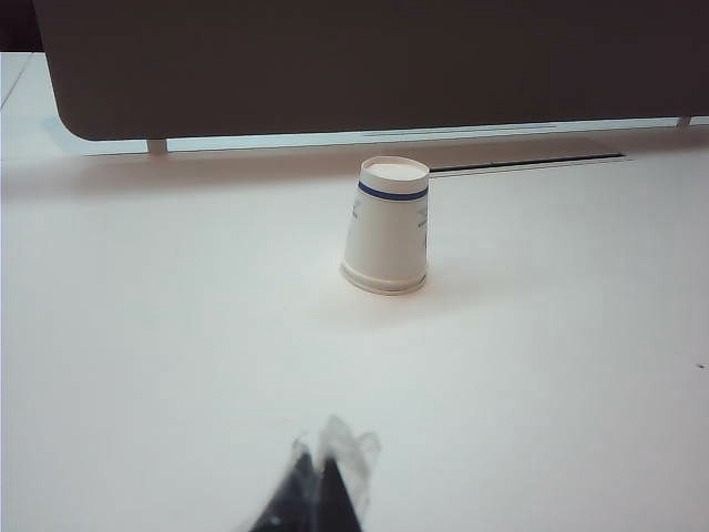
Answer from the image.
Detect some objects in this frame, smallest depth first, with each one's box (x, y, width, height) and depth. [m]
1. white paper cup: [341, 156, 89, 139], 0.401 m
2. dark desk divider panel: [34, 0, 675, 140], 0.569 m

